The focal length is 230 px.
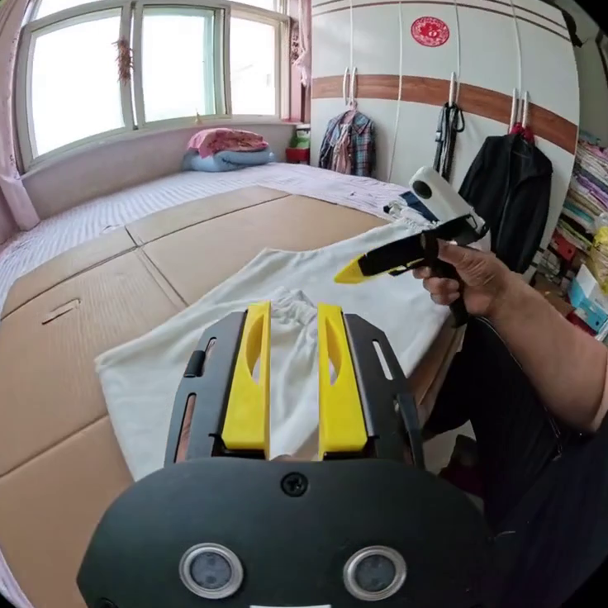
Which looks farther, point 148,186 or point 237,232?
point 148,186

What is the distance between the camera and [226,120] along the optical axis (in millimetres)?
2162

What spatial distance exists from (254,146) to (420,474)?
2.505 metres

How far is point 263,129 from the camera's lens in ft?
8.092

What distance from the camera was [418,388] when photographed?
335mm

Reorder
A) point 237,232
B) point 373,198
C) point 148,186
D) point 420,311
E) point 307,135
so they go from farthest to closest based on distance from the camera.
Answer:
point 307,135 → point 148,186 → point 373,198 → point 237,232 → point 420,311

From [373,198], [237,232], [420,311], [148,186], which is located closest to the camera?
[420,311]

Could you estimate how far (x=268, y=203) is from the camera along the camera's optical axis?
99.7cm

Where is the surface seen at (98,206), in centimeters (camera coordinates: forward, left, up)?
(125.3, 156.2, 76.2)

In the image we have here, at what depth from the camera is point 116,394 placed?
0.249m

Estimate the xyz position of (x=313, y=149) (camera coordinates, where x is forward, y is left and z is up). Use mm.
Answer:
(2726, -155, 2058)

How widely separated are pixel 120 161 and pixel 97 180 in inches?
11.05

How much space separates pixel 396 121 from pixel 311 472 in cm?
286.0

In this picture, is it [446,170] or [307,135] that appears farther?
[307,135]

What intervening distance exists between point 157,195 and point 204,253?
1.127 m

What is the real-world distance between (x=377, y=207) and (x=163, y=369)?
1.162 meters

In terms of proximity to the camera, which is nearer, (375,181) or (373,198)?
(373,198)

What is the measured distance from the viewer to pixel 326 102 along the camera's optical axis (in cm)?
225.5

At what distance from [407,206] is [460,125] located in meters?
1.591

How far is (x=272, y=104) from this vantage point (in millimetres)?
2739

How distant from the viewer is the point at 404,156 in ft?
6.765

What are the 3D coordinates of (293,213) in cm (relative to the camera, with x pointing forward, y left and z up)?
(89.4, 3.9, 36.3)

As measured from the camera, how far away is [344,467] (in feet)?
0.167
